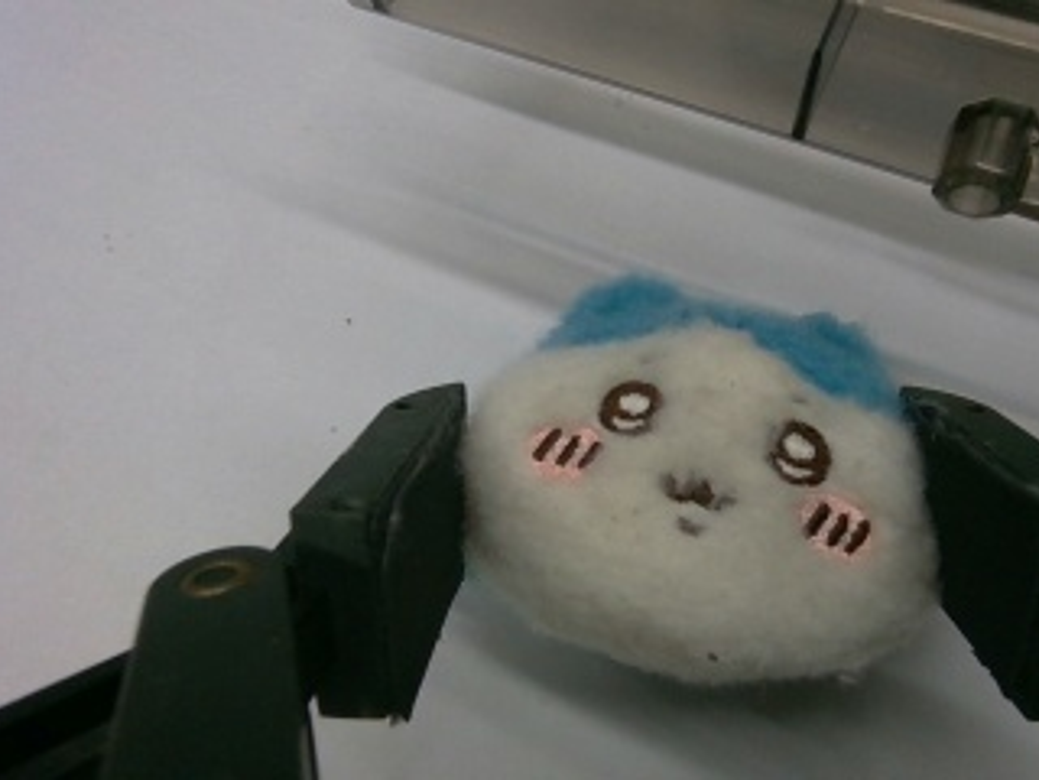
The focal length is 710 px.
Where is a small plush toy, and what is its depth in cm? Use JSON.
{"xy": [702, 534], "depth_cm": 7.2}
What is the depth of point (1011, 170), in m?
0.079
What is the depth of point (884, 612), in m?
0.074
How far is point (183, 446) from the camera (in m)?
0.126
